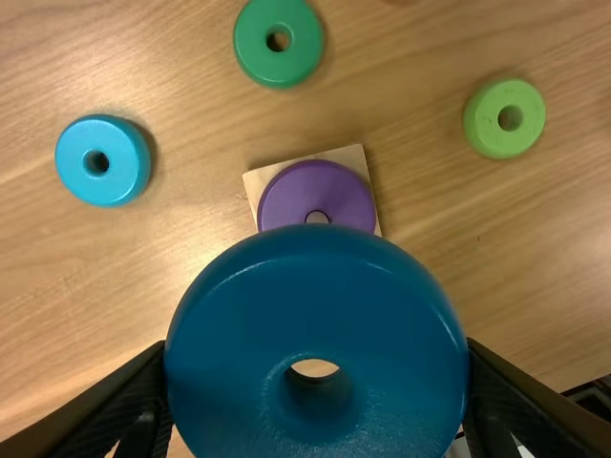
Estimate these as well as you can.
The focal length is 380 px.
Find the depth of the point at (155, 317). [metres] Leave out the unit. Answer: 0.293
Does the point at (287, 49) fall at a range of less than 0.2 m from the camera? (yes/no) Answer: No
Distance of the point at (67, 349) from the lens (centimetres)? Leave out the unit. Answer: 29.7
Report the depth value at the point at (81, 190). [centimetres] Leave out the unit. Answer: 25.2
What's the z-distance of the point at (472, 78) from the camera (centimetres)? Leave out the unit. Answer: 26.1
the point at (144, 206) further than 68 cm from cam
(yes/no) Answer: No
